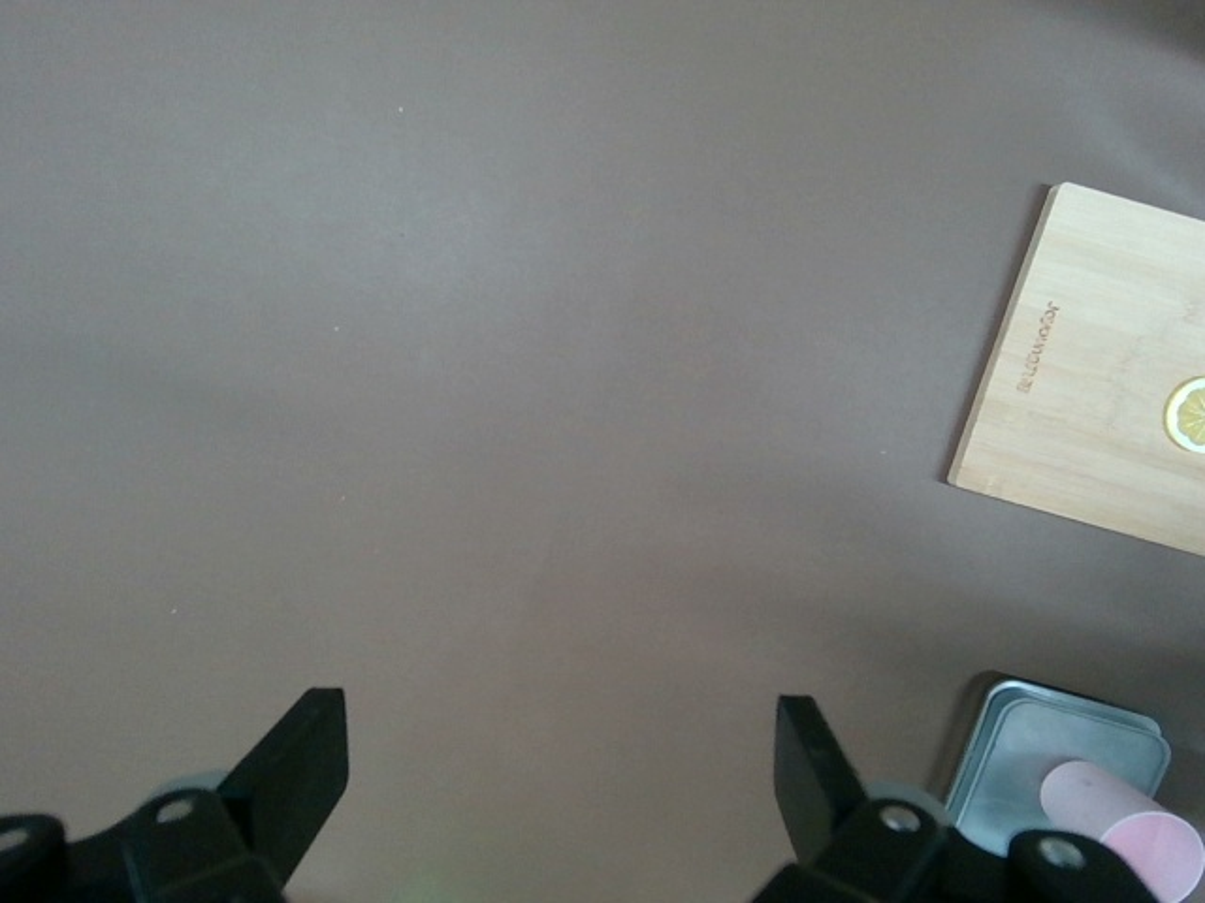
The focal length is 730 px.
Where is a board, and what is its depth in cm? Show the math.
Pixel: (1074, 433)
Opposite edges: (1075, 520), (1163, 210)
Apparent size = √((1163 - 1075)² + (520 - 210)²) = 322 px
Real size ≈ 24.4 cm
Distance from the camera = focal length × real size / apparent size = 730 × 24.4 / 322 = 55.3 cm
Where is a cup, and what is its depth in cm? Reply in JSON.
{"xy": [1085, 800], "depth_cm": 53.3}
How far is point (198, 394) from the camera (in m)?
0.596
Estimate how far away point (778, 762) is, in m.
0.149
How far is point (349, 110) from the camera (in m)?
0.560
